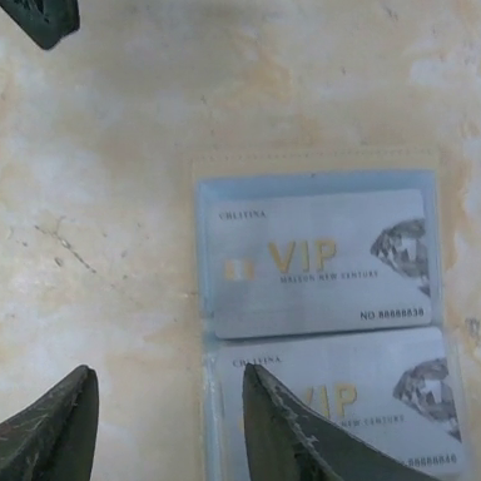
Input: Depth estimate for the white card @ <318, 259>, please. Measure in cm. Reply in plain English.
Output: The white card @ <318, 259> appears at a camera distance of 21.2 cm.
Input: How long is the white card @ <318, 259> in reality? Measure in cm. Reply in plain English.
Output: In real life, the white card @ <318, 259> is about 8.8 cm long.
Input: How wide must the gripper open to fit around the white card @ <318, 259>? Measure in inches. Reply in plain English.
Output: From the image, the width of the white card @ <318, 259> is estimated at 2.1 in.
